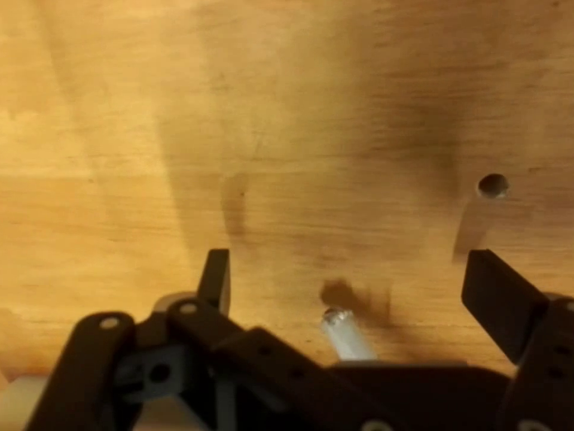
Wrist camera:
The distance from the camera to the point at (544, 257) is 16.9cm.
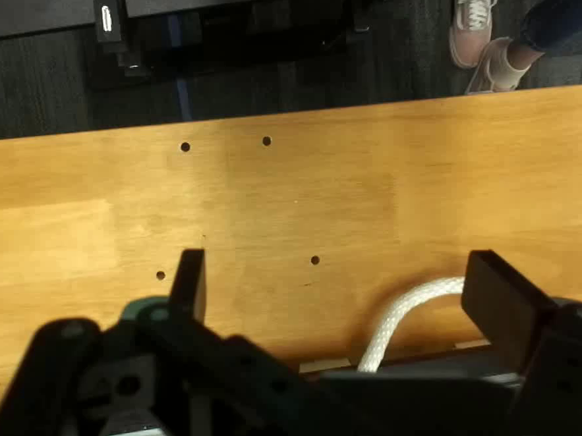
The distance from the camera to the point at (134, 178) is 46.4cm.
